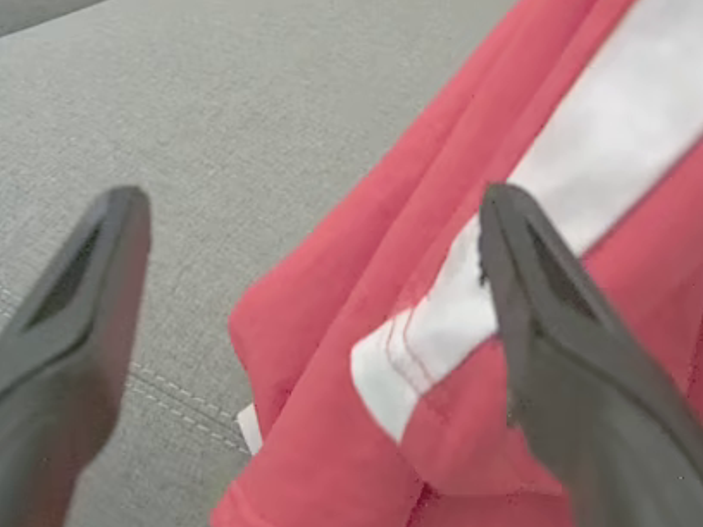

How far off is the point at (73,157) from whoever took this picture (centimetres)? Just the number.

44.8

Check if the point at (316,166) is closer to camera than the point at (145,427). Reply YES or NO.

NO

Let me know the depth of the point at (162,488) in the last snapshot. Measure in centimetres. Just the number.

36.8

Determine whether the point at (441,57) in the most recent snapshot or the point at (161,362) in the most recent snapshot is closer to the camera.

point at (161,362) in the most recent snapshot

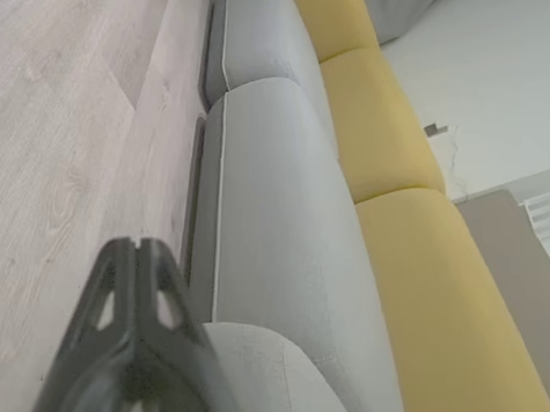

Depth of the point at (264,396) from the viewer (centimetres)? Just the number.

65.1

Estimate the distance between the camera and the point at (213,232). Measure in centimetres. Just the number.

132.7

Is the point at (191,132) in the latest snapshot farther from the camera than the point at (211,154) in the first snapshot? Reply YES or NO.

YES

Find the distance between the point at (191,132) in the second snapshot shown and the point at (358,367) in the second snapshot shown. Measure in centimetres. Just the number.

94.5

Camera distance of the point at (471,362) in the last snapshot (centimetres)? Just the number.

153.3

